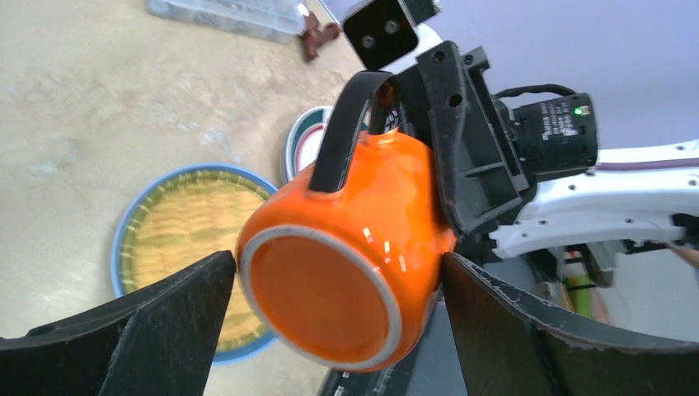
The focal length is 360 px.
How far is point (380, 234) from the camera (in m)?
0.118
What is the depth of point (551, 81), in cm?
61.0
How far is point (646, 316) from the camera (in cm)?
211.9
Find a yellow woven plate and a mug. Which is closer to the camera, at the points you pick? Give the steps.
Yellow woven plate: pixel (185, 218), depth ≈ 34.7 cm
Mug: pixel (345, 239), depth ≈ 11.6 cm
Depths: 11.6 < 34.7
Closer: mug
